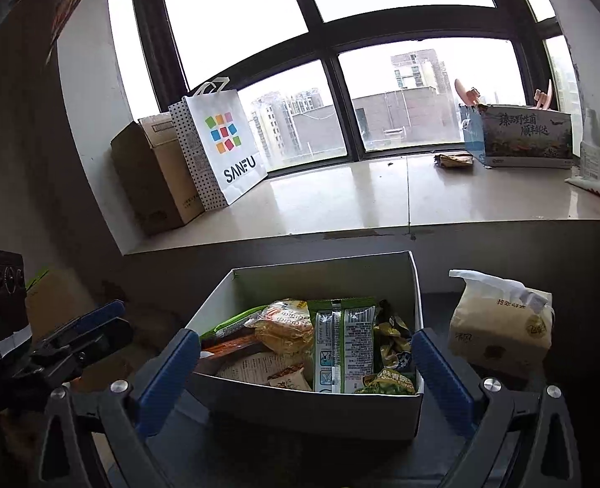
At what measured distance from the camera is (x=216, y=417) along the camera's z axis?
0.29m

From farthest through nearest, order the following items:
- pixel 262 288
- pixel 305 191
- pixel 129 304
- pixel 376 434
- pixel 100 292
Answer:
pixel 100 292 → pixel 129 304 → pixel 305 191 → pixel 262 288 → pixel 376 434

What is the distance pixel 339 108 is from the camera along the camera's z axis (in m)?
0.80

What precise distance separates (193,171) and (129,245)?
37.2cm

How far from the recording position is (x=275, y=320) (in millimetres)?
311

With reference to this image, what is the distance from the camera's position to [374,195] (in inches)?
20.16

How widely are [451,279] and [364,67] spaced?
757 mm

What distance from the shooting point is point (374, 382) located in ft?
0.69

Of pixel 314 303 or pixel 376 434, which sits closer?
pixel 376 434

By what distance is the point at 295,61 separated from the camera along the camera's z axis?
760 millimetres

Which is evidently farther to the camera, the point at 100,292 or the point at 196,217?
the point at 100,292

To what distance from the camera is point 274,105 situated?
91.1 centimetres

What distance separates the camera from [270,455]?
230 mm

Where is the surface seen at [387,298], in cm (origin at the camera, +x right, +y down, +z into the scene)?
(12.8, 7.8, 35.4)

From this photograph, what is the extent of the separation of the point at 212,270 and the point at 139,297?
0.57 m

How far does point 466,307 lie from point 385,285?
0.12 metres

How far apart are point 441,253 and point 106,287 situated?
145.5 cm

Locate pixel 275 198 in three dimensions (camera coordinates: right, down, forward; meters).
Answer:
(-0.070, -0.128, 0.713)

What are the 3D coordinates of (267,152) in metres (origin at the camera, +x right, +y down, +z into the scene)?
(-0.136, -0.385, 1.026)

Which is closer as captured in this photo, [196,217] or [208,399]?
[208,399]

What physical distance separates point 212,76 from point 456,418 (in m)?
1.25

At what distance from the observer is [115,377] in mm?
670

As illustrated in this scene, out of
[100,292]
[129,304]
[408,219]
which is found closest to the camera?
[408,219]
